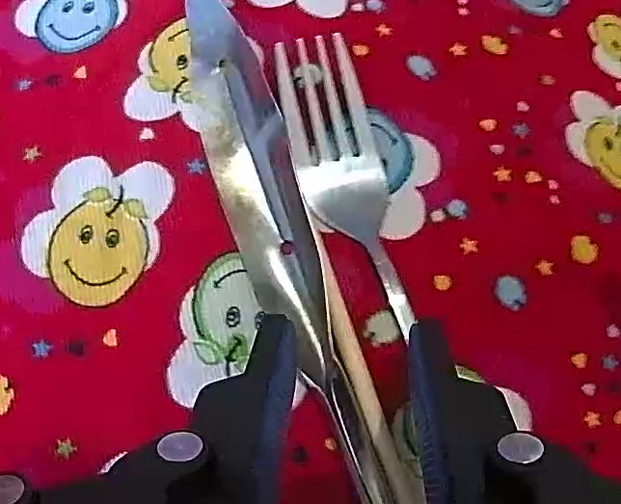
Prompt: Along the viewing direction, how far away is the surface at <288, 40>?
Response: about 16.9 cm

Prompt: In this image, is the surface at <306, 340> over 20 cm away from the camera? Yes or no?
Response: no

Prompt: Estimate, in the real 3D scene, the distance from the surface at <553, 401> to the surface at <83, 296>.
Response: about 12.0 cm

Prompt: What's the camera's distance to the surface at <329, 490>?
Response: about 12.7 cm

